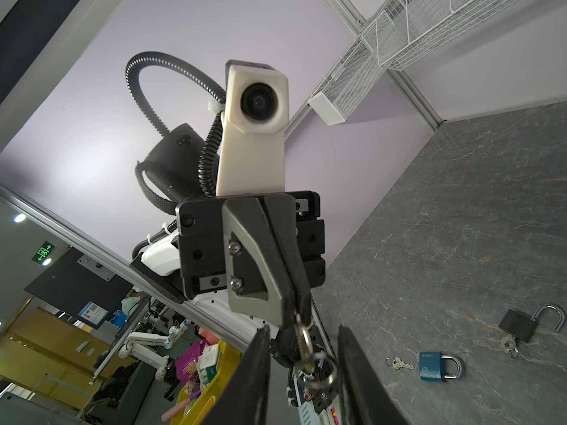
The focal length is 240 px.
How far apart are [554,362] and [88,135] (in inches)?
41.43

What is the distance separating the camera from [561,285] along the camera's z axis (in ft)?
0.96

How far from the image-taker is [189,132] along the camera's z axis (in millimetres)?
223

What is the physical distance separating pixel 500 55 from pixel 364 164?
42.2cm

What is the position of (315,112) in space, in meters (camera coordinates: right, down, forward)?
(0.112, -0.312, 0.777)

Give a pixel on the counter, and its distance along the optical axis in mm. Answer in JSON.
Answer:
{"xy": [511, 221], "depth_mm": 391}

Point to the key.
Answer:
[306, 344]

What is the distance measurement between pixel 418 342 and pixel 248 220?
436mm

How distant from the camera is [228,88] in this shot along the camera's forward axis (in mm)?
133

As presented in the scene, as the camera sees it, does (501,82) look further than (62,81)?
No

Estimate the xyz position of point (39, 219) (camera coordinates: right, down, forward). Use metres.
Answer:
(-0.676, 0.017, 0.730)

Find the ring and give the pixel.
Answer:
[321,372]

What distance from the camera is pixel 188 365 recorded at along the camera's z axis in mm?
909

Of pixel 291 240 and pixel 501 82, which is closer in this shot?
pixel 291 240

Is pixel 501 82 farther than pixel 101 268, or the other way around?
pixel 101 268

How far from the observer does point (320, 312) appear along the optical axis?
696mm

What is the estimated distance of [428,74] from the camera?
69.7 cm

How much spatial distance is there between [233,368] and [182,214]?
34.71 inches

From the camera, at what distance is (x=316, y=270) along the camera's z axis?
17.8 centimetres

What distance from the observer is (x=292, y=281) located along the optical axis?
101mm
